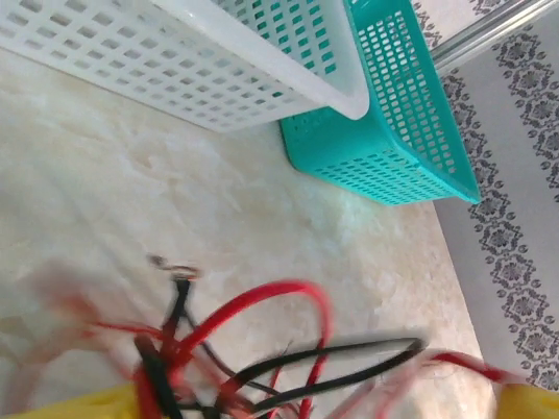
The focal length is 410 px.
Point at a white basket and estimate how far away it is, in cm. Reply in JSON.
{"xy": [223, 65], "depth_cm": 20.3}
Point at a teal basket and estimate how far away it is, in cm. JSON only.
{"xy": [402, 155], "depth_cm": 30.8}
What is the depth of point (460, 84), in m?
0.76
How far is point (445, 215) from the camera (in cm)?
75.5
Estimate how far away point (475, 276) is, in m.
0.71
